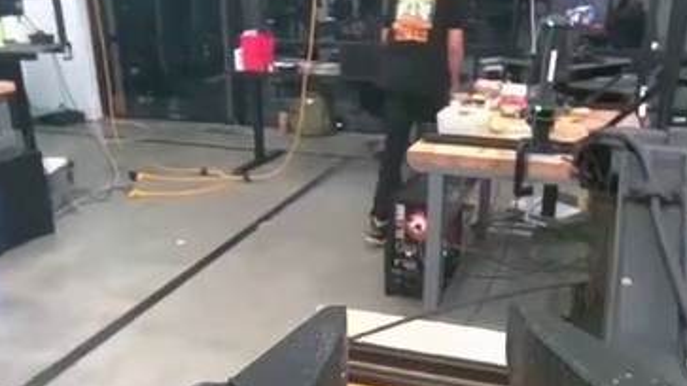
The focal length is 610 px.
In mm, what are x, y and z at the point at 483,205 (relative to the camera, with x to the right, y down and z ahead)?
(776, 70, 3351)

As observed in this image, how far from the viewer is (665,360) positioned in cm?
31.0

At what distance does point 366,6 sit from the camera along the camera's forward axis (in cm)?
498.8

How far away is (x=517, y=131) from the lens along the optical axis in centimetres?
215.9

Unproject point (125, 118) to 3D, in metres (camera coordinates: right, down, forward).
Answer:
(-2.016, -0.689, 5.873)

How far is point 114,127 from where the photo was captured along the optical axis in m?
5.99

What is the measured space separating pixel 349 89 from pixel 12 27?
7.768ft

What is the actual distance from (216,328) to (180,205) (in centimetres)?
177.1

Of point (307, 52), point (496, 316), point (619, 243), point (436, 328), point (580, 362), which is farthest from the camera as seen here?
point (307, 52)

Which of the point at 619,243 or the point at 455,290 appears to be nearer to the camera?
the point at 619,243

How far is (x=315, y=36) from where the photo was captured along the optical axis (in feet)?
16.73

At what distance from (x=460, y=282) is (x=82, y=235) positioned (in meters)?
2.31

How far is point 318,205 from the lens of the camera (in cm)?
418.5

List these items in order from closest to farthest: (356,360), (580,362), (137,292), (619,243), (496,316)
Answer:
(580,362)
(619,243)
(356,360)
(496,316)
(137,292)

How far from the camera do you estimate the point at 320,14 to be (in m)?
5.08

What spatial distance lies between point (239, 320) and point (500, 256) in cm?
132.6

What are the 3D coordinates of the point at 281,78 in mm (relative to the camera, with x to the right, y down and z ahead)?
(-514, -953, 5240)

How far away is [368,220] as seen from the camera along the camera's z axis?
3857mm

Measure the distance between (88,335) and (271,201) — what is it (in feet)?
5.98

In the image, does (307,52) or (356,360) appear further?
(307,52)

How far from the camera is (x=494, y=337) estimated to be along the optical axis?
2.880 ft

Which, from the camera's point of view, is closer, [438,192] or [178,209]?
[438,192]

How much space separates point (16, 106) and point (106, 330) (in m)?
1.77
